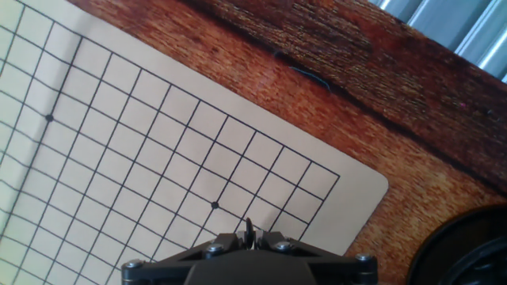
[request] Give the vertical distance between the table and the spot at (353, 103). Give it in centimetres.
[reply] 0.0 centimetres
